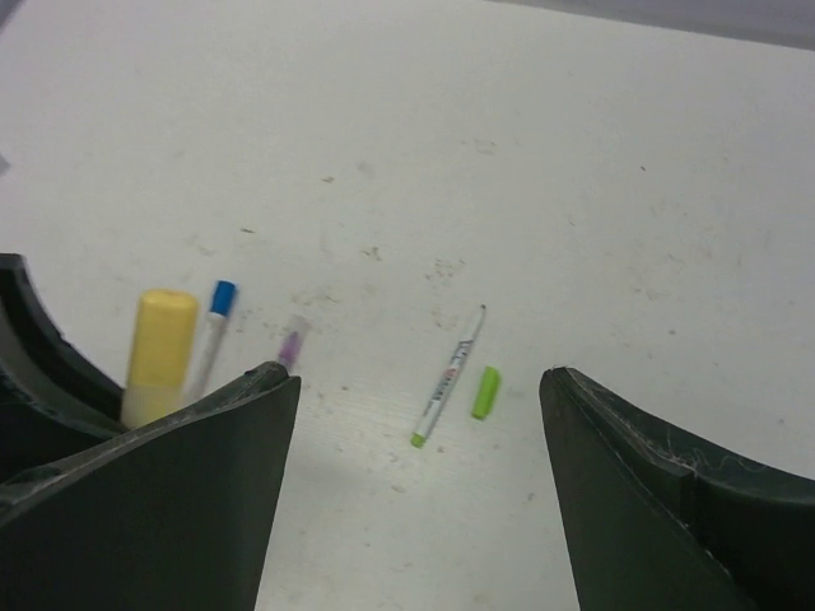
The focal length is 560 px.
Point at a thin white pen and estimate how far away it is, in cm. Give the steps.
Pixel: (451, 374)
Opposite edges: (416, 445), (484, 305)
Apparent span = √((484 − 416)² + (445 − 305)²) = 156 px
Real span ≈ 13.3 cm
Distance from the camera = focal length × real span ÷ apparent span = 560 × 13.3 ÷ 156 = 47.7 cm
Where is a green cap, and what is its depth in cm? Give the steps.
Pixel: (492, 378)
Opposite edges: (479, 419), (494, 369)
Apparent span = √((494 − 479)² + (419 − 369)²) = 52 px
Real span ≈ 4.2 cm
Distance from the camera = focal length × real span ÷ apparent span = 560 × 4.2 ÷ 52 = 45.2 cm
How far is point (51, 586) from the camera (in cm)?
5.6
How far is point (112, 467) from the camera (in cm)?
7.6
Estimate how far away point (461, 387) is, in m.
0.459
